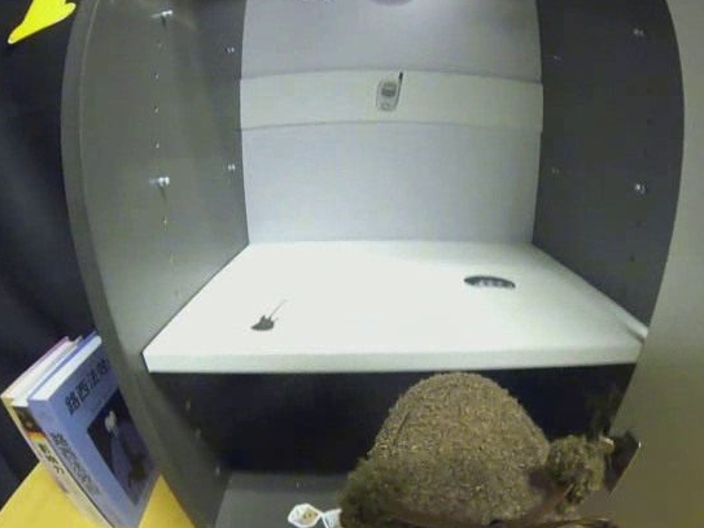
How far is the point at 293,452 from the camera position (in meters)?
0.37

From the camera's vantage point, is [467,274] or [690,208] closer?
[690,208]

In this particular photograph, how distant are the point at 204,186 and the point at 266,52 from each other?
0.23 metres

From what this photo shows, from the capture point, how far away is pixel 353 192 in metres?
0.49

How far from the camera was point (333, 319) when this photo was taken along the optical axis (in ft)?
0.90

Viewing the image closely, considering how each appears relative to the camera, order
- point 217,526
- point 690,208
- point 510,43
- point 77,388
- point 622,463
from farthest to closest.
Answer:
point 510,43
point 77,388
point 217,526
point 622,463
point 690,208

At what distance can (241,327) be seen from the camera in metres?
0.27

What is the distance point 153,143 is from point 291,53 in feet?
0.89

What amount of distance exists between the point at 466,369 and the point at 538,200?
1.101ft

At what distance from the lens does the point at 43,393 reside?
0.31m

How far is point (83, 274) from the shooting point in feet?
0.64

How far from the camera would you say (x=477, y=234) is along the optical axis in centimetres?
50.3

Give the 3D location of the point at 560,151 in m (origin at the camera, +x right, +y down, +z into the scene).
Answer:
(0.218, -0.152, 0.410)

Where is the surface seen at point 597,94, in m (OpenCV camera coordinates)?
(0.213, -0.195, 0.317)

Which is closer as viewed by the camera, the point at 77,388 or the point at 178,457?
the point at 178,457

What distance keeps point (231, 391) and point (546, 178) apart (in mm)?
430

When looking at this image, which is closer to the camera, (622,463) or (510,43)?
(622,463)

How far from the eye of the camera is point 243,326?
265mm

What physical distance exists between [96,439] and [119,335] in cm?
26.7

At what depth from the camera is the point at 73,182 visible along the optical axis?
0.18m

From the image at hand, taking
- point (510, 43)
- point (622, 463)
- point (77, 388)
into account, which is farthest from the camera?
point (510, 43)

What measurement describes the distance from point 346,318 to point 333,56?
36.4cm

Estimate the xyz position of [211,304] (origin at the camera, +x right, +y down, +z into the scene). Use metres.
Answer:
(-0.106, 0.031, 0.310)
